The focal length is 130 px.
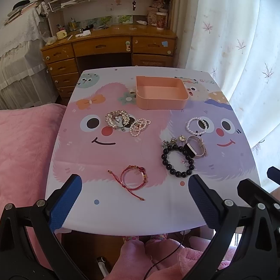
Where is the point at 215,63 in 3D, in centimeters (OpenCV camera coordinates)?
(39.0, -38.1, 50.7)

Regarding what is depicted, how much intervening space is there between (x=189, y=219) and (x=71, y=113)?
490 mm

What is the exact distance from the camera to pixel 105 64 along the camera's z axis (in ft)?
3.364

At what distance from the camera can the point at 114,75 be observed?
1.759ft

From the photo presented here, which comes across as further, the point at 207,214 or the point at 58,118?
the point at 58,118

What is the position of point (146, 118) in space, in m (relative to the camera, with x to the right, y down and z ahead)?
(0.021, -0.069, 0.412)

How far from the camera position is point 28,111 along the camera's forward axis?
0.587 m

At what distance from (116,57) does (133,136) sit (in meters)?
0.911

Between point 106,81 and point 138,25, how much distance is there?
3.197ft

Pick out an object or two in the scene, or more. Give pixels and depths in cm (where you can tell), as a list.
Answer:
- pearl strand (139, 127)
- empty peach plastic box (161, 92): 47.4 cm
- red cord bracelet (133, 179)
- pink quilted bed (5, 151)
- white curtain (257, 64)
- wooden desk (108, 49): 86.2 cm

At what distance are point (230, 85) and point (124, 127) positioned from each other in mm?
492

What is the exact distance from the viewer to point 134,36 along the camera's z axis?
0.767m

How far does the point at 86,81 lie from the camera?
514 mm

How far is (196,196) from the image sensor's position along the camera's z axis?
9.5 centimetres

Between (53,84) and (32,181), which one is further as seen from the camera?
(53,84)

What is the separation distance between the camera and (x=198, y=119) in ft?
1.357

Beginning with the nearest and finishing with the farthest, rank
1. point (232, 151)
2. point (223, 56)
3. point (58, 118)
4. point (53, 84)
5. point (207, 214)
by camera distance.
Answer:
point (207, 214), point (232, 151), point (223, 56), point (58, 118), point (53, 84)

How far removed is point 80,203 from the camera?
0.909 feet
